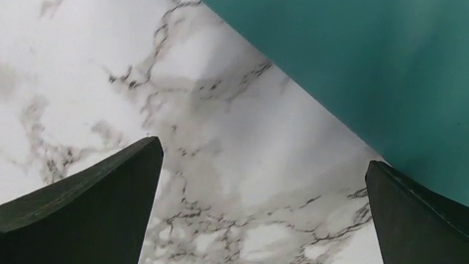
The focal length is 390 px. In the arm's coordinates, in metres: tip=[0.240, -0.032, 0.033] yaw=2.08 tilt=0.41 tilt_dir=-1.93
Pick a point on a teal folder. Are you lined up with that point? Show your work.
Teal folder: pixel (422, 1)
Spot straight below the gripper: (274, 136)
Gap right in the image ≈ 0.049 m
Gap up in the image ≈ 0.062 m
Image right, in the arm's axes = (cos(yaw), sin(yaw)) = (cos(2.08), sin(2.08)) = (-0.487, 0.873)
Image up, in the arm's axes = (-sin(yaw), cos(yaw)) = (-0.873, -0.487)
Move = gap right · image right + gap up · image up = 0.049 · (-0.487, 0.873) + 0.062 · (-0.873, -0.487) = (-0.078, 0.013) m
Goal = tip + move = (0.240, -0.032) + (-0.078, 0.013) = (0.162, -0.019) m
Distance to move = √((-0.078)² + 0.013²) = 0.079 m
Lined up (within 0.02 m)? 0.079 ≥ 0.02, so no
